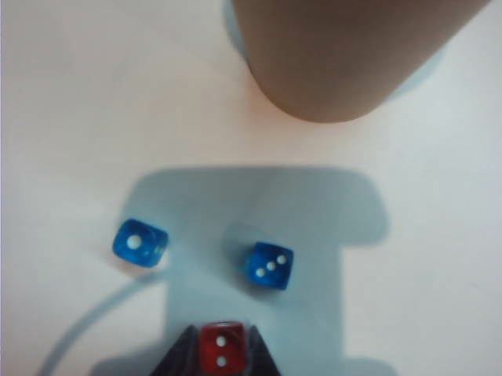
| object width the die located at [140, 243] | 1.4 centimetres |
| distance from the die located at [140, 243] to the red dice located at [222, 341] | 3.6 centimetres |
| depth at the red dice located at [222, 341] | 9.9 centimetres |
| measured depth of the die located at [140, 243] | 10.2 centimetres |
